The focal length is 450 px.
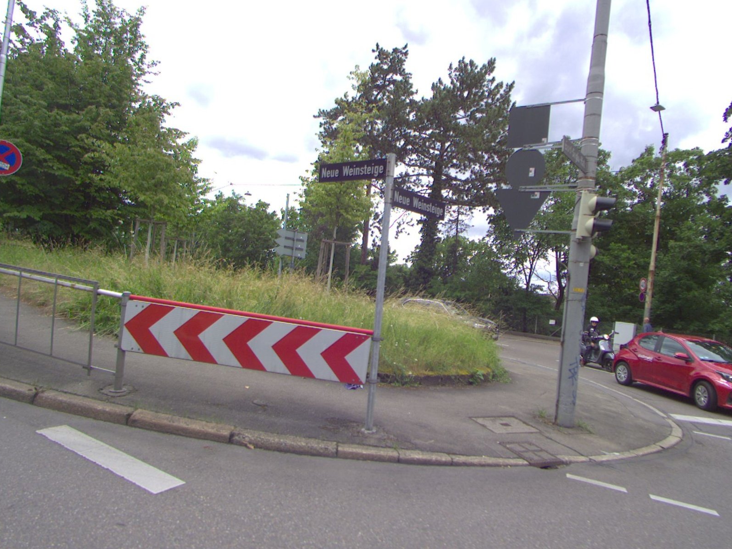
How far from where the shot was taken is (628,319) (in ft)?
79.8

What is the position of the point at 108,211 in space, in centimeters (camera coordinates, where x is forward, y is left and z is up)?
(1797, 1007, 237)

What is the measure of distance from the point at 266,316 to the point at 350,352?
3199 mm

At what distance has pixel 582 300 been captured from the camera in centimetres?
606

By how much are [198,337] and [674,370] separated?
10.7m

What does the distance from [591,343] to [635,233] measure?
16.9m

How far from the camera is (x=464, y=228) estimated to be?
37.7m

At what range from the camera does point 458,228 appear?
36.4 metres

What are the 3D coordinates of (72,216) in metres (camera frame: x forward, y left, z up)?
(18.52, 11.81, 2.25)

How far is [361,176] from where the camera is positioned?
193 inches

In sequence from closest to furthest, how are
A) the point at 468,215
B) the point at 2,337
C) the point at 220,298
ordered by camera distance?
the point at 2,337 < the point at 220,298 < the point at 468,215

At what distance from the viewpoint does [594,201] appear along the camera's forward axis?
19.4 feet

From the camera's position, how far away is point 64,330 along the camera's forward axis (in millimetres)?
6989

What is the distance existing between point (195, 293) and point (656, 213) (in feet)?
82.7

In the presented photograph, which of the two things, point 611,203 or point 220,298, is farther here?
point 220,298

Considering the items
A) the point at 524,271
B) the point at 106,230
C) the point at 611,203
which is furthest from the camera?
the point at 524,271

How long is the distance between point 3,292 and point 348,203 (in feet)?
25.5

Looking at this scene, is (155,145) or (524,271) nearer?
(155,145)

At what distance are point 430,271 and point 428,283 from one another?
752 mm

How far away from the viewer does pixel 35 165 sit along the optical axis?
17.5m

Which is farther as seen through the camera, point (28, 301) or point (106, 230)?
point (106, 230)

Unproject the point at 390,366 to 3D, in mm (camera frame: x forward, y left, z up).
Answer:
(7042, -398, -1384)

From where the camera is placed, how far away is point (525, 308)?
2654cm
